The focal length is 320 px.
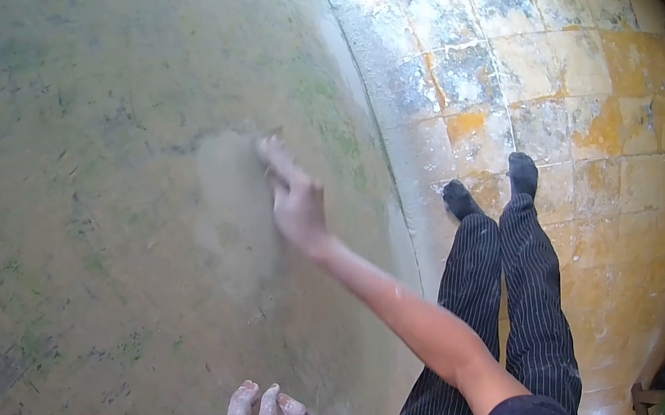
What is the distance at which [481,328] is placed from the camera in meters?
0.638

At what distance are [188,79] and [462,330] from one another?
0.425m

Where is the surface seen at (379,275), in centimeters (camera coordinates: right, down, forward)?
(5.7, 8.1, 37.5)

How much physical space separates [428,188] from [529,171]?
1.125 ft

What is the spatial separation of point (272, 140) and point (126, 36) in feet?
0.794

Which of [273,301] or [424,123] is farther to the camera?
[424,123]

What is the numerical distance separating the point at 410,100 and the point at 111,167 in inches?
34.29

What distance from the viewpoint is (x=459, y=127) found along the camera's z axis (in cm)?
90.3

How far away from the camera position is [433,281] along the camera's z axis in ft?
3.721

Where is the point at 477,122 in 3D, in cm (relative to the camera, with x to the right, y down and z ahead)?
(43.9, -26.6, 87.6)

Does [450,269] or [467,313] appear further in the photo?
[450,269]

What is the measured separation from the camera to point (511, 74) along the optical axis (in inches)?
30.26

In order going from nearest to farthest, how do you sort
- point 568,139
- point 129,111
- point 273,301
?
point 129,111, point 273,301, point 568,139

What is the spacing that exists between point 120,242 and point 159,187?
0.065m

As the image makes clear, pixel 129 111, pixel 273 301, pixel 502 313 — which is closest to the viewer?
pixel 129 111

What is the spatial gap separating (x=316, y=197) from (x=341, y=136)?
31.3cm

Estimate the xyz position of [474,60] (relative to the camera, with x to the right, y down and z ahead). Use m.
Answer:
(0.420, -0.438, 0.798)

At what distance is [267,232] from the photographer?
393 mm

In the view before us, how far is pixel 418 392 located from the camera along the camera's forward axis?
56.5cm

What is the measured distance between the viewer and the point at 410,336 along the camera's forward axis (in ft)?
1.150

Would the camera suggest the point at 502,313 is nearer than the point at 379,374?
No

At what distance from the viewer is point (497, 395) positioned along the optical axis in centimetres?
24.3

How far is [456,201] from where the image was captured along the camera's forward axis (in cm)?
97.5
